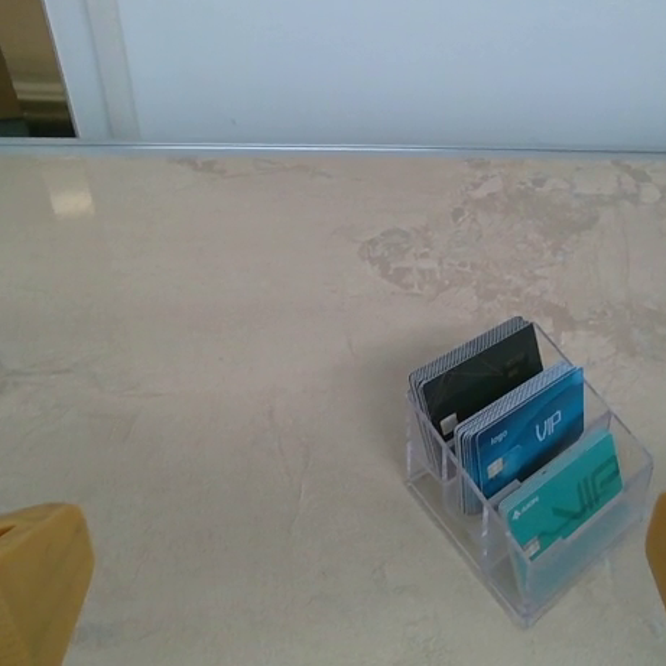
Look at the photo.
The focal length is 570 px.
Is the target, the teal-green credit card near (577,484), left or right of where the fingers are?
Right.
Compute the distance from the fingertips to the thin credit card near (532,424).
~229 millimetres.
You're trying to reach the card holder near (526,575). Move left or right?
Right.
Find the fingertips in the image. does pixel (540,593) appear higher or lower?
Lower.
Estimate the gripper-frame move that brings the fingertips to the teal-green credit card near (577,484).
Right by 113 millimetres; down by 138 millimetres; forward by 158 millimetres.
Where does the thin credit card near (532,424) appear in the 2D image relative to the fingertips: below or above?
Above.
